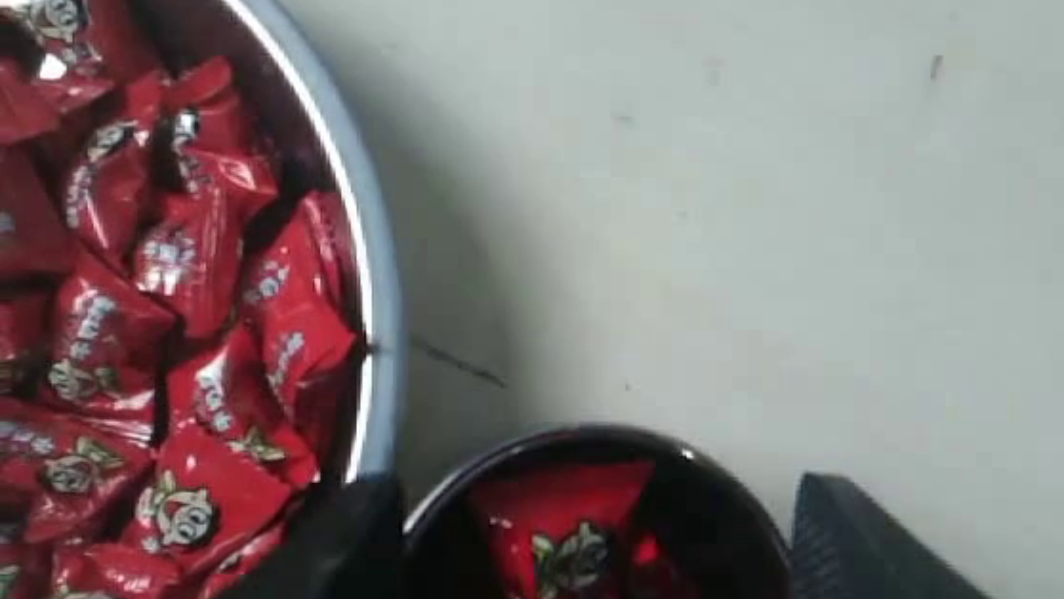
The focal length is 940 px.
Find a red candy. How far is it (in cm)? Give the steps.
Location: (111, 329)
Edge pixels: (93, 423), (120, 278)
Size in the image = sqrt((120 - 93)**2 + (423 - 278)**2) = 147 px
Physical size ~ 3.2 cm
Distance from the camera = focal length * physical size / size in the image = 940 * 3.2 / 147 = 20.5 cm
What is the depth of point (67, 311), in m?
0.198
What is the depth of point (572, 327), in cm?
22.6
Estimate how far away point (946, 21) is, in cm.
25.0
